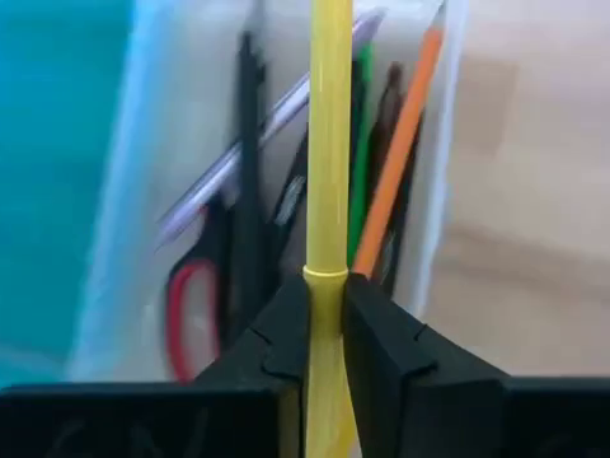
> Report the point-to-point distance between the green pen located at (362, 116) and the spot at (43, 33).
approximately 18.8 centimetres
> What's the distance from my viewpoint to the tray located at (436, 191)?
approximately 18.4 centimetres
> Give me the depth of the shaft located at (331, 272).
approximately 9.4 centimetres
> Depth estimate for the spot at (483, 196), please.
approximately 18.1 centimetres
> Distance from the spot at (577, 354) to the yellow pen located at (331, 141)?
approximately 15.1 centimetres
